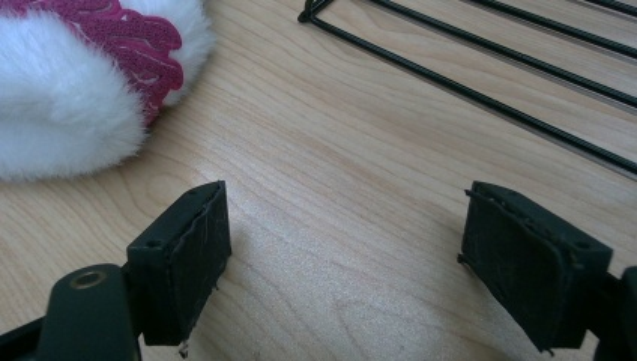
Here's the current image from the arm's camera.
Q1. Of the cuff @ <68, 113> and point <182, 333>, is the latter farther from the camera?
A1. no

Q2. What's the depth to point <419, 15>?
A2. 15.7 centimeters

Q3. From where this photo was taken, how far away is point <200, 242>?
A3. 7.2 centimeters

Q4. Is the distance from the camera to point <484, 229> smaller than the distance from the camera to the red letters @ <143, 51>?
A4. yes

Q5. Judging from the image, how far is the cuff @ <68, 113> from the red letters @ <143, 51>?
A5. 3.2 centimeters

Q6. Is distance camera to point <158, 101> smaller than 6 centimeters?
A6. no

